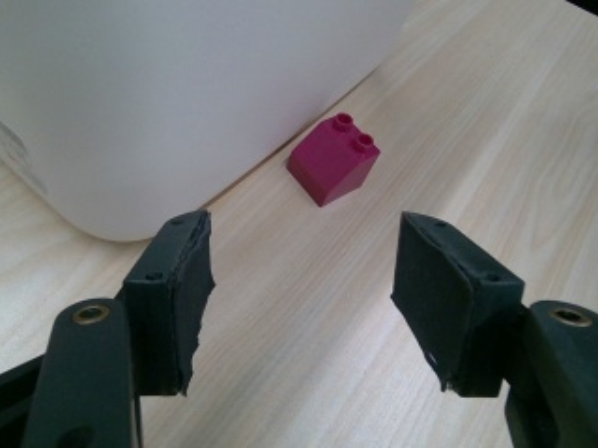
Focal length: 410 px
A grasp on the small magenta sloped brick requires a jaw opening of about 4.0 centimetres.
